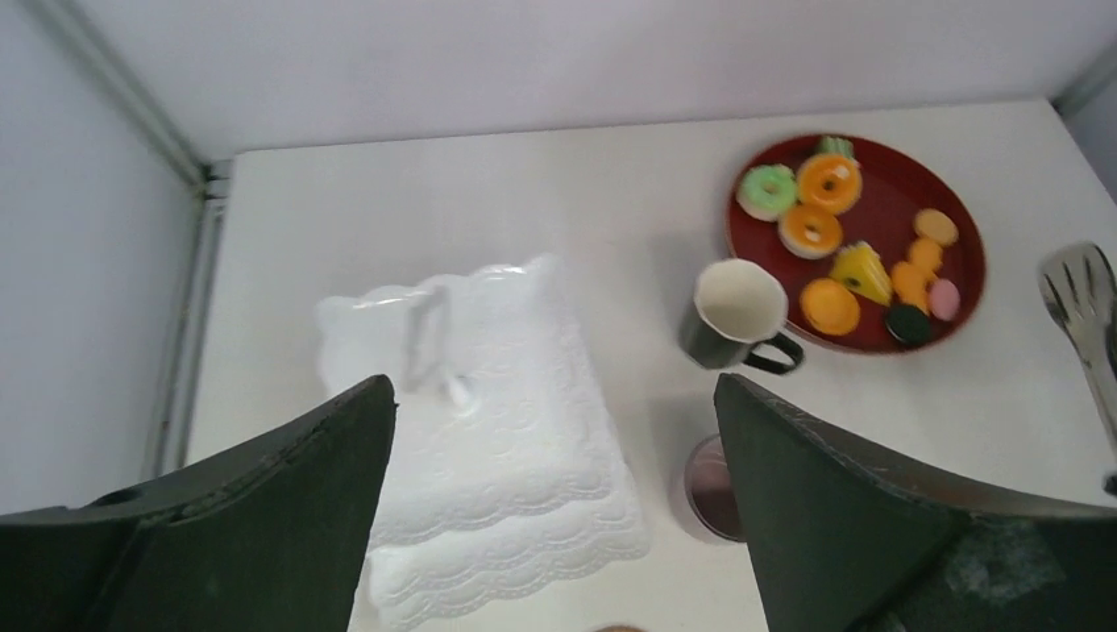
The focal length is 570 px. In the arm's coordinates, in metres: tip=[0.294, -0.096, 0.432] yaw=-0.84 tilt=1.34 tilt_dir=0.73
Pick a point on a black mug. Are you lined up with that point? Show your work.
Black mug: at (734, 319)
Spot straight below the gripper: (543, 538)
Offset right in the image: about 0.182 m
Offset up in the image: about 0.194 m
Image right, in the arm's axes = (cos(yaw), sin(yaw)) = (cos(-0.84), sin(-0.84)) = (0.667, -0.745)
Image up, in the arm's axes = (-sin(yaw), cos(yaw)) = (0.745, 0.667)
Move = offset right * image right + offset up * image up = 0.182 * (0.667, -0.745) + 0.194 * (0.745, 0.667) = (0.266, -0.006) m
Target = tip + move = (0.294, -0.096) + (0.266, -0.006) = (0.560, -0.102) m
Length of the move = sqrt(0.266^2 + (-0.006)^2) = 0.266 m
Lined up (within 0.02 m)? 0.266 >= 0.02, so no
